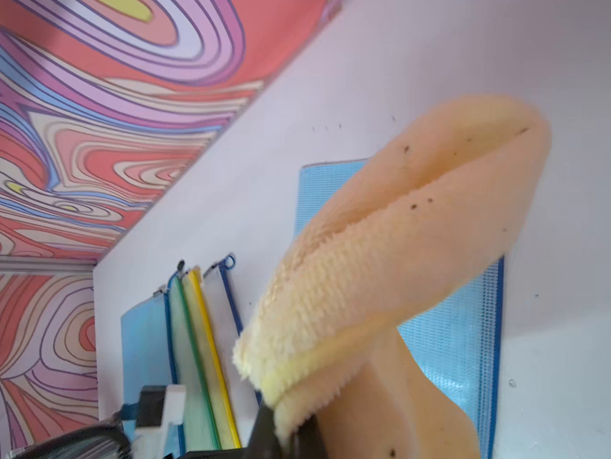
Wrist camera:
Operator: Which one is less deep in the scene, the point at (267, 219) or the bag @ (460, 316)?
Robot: the bag @ (460, 316)
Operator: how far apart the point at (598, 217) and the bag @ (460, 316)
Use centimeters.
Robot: 12.8 cm
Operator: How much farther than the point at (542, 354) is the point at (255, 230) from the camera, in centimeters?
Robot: 21.9 cm
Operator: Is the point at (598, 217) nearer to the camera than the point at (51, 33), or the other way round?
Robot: the point at (598, 217)
